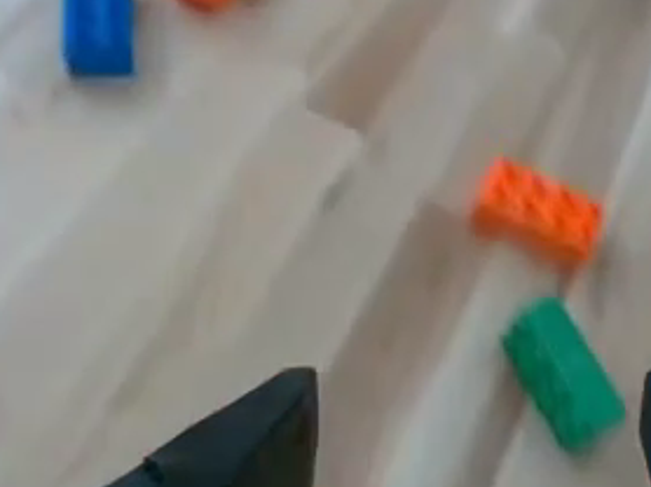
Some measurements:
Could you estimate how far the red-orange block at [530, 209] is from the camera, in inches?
14.8 in
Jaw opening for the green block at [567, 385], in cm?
3.2 cm
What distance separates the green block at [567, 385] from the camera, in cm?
32.5 cm
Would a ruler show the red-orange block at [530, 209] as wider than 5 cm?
no
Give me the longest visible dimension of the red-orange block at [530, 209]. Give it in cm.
6.1 cm
